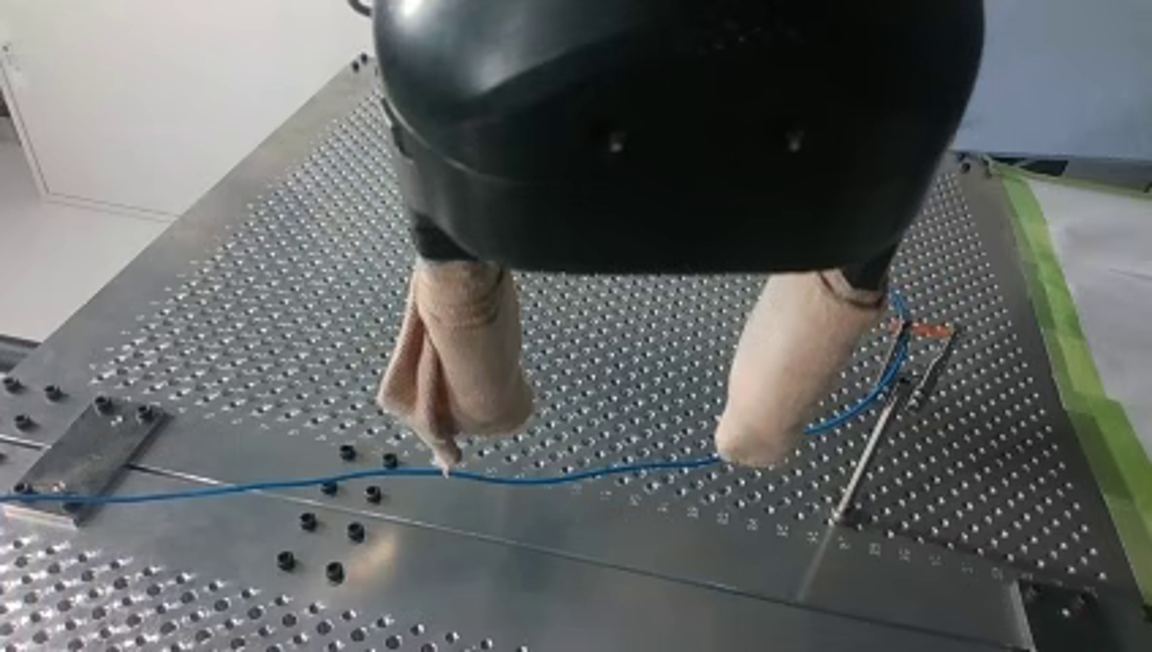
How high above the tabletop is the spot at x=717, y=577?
~0.0 inches
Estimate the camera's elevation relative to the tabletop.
~16.8 inches
